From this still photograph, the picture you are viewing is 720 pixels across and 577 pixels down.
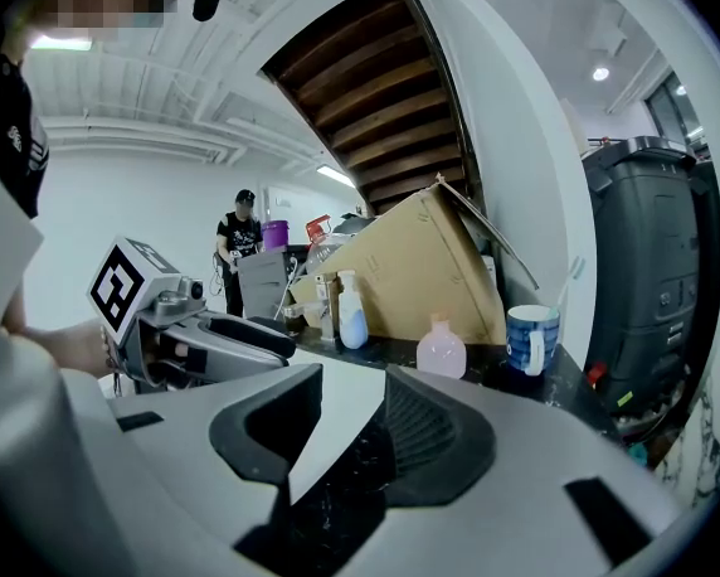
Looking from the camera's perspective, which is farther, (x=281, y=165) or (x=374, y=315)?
(x=281, y=165)

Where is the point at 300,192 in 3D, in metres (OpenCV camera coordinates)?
(-1.036, -1.655, 2.946)

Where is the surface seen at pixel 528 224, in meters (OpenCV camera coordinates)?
(0.717, -0.254, 0.627)

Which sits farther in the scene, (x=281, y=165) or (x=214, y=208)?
(x=281, y=165)

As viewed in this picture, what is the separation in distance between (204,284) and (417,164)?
2.761m

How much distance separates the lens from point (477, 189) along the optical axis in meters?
1.883

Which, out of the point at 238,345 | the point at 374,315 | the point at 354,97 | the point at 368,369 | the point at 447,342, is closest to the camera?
the point at 238,345

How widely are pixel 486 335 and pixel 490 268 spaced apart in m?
0.645

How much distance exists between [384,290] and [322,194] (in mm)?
3562

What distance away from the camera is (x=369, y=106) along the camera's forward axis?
126.7 cm

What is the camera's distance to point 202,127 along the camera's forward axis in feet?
4.205

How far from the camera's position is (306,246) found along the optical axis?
865 millimetres

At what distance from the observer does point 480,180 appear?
5.944 ft

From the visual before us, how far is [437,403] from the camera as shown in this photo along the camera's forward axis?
0.223 feet

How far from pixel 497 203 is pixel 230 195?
2942mm

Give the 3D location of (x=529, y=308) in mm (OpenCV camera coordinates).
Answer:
(260, 35, 238)

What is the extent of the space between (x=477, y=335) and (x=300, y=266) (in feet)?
2.382

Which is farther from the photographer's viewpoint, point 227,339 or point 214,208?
point 214,208

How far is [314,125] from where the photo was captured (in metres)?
1.425

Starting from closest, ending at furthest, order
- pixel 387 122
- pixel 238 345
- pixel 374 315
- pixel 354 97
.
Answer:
pixel 238 345 → pixel 374 315 → pixel 354 97 → pixel 387 122

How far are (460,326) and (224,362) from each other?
379mm

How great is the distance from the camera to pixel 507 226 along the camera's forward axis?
991 millimetres

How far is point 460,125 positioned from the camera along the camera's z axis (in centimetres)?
120.5
